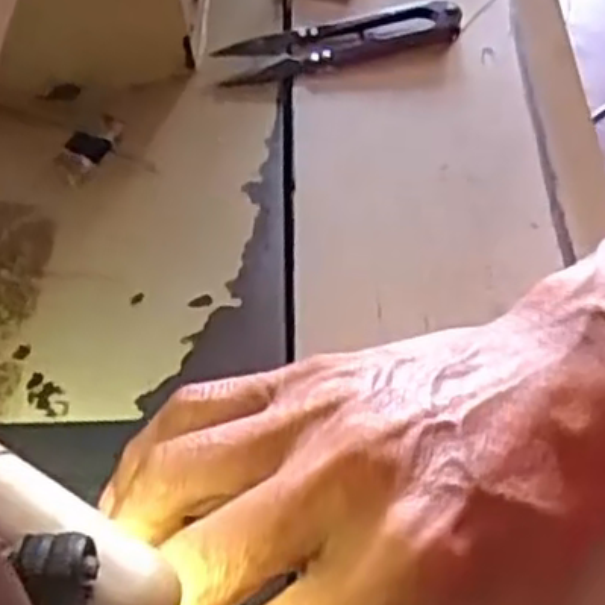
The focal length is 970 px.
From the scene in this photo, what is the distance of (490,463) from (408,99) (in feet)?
0.59

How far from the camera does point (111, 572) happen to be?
16.5cm

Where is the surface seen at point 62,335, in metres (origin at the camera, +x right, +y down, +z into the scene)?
(-0.077, 0.010, 0.319)

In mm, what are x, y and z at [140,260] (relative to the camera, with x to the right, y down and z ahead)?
(-55, -15, 334)

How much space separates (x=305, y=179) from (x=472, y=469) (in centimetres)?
15.0

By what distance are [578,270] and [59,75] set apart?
8.29 inches

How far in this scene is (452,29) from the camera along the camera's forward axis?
1.276ft

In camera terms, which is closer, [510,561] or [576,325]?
[510,561]

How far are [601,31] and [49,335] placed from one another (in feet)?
4.60

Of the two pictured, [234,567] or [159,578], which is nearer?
[159,578]

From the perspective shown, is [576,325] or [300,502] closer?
[300,502]

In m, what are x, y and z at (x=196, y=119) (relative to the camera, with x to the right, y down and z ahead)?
(-0.041, -0.071, 0.373)

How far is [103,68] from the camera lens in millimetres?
371

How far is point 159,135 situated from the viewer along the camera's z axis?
36.5cm

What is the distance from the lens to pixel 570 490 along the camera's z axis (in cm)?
24.1

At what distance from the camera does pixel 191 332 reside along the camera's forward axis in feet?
1.04

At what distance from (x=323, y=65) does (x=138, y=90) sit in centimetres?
7.4

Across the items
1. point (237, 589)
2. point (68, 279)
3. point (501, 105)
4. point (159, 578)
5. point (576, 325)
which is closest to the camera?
point (159, 578)

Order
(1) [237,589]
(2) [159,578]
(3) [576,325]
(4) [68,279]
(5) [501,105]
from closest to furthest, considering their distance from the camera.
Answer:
1. (2) [159,578]
2. (1) [237,589]
3. (3) [576,325]
4. (4) [68,279]
5. (5) [501,105]

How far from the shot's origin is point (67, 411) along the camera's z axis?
30.4 centimetres

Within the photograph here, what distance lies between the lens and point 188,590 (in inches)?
8.71

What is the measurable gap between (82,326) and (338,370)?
102mm

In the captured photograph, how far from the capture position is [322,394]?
25.1 cm
